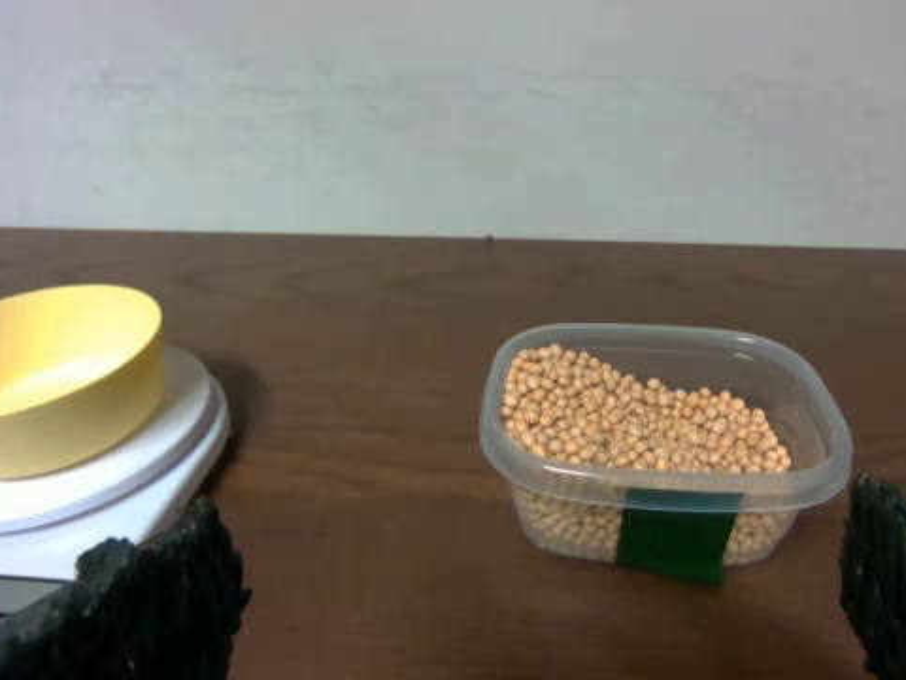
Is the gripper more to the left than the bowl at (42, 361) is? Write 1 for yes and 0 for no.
0

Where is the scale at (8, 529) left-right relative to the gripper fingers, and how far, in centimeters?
left 22.8 cm

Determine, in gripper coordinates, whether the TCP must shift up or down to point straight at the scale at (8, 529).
down

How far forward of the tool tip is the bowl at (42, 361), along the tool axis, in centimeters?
22.5 cm

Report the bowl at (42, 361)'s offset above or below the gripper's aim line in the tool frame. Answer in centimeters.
down 8.1 cm

